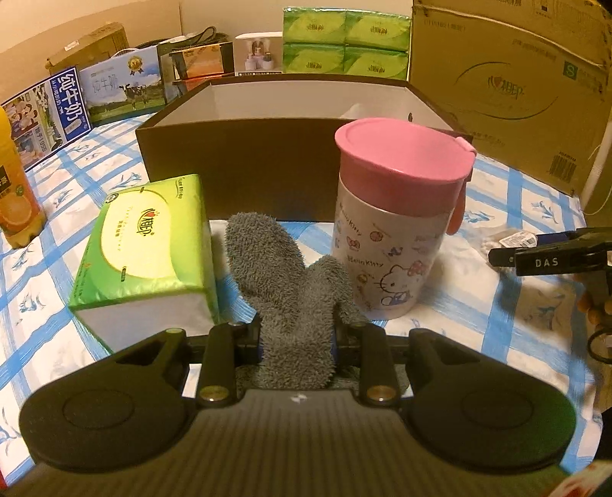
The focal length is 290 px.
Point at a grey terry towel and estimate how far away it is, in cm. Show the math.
Location: (285, 291)
Opposite edges: (252, 306), (350, 287)
Apparent size = sqrt((350 - 252)^2 + (306 - 287)^2) = 100 px
Real size ≈ 4.9 cm
Distance from the camera = focal length * real size / apparent size = 290 * 4.9 / 100 = 14.2 cm
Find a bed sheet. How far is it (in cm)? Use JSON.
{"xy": [528, 306], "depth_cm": 21.7}
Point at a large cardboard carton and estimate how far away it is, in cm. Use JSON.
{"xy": [516, 88], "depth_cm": 33.8}
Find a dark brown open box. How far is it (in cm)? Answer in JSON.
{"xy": [245, 153], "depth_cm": 25.5}
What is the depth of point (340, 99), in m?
0.433
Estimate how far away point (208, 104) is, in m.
0.421
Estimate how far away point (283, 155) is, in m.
0.255
